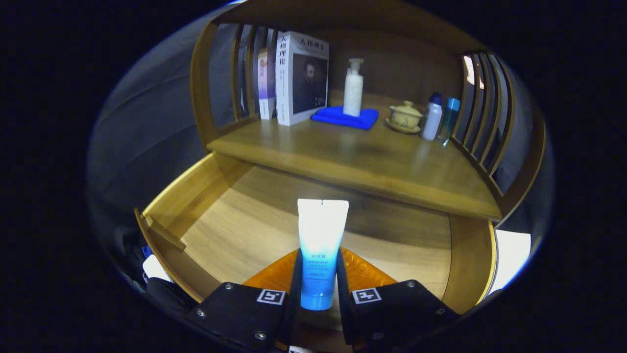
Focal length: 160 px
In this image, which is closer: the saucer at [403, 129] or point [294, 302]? Point [294, 302] is the nearer one.
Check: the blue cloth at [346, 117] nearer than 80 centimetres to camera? yep
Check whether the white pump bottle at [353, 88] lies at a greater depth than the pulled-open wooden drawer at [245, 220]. yep
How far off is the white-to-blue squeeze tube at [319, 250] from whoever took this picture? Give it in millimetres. 123 millimetres.
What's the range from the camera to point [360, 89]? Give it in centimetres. Roughly 31.9 centimetres from the viewpoint.
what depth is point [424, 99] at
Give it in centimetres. That's 33.1 centimetres.
